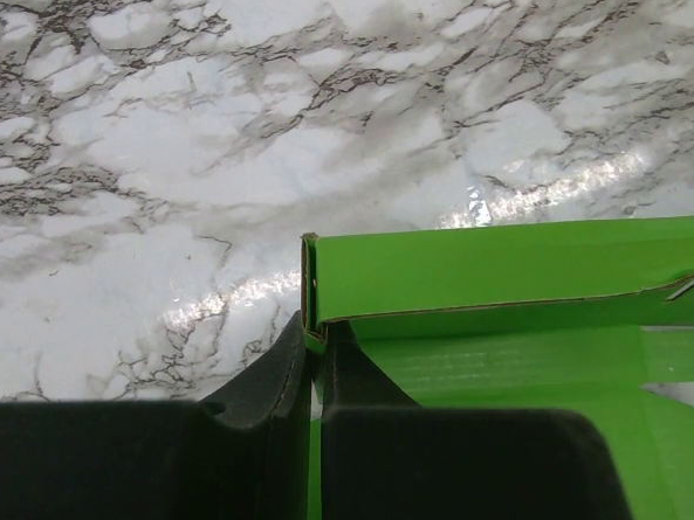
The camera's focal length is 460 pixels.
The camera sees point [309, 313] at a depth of 115 mm.
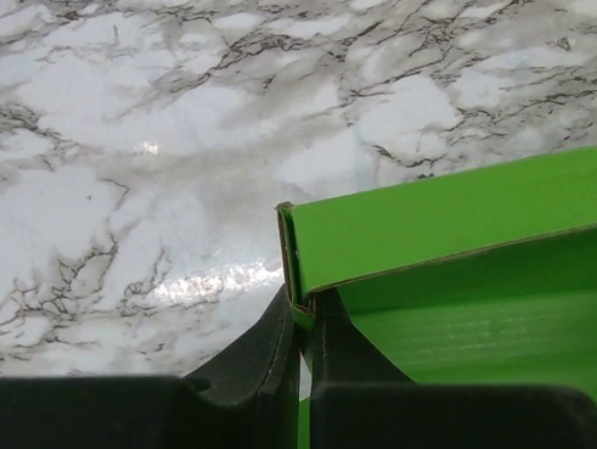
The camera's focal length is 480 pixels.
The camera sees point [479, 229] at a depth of 106 mm.
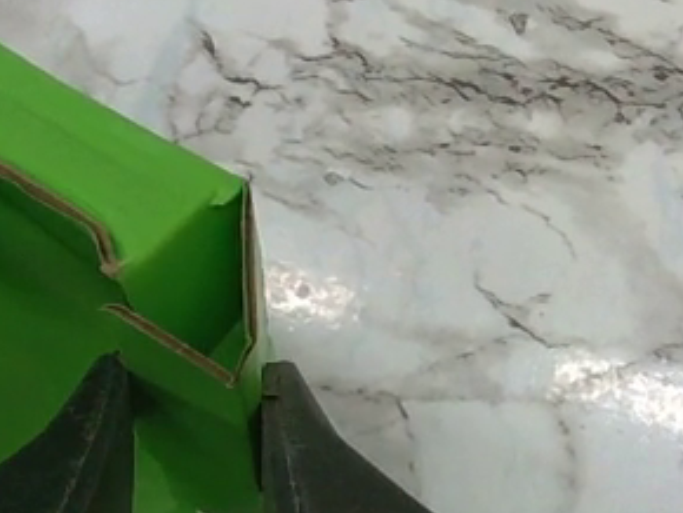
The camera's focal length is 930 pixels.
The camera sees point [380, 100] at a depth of 272 mm.
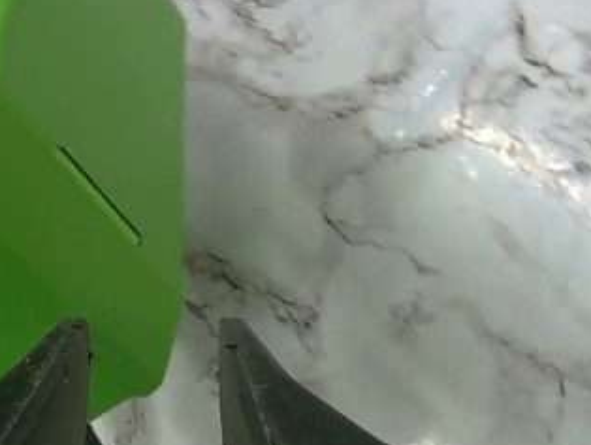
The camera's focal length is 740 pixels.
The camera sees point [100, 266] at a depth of 171 mm.
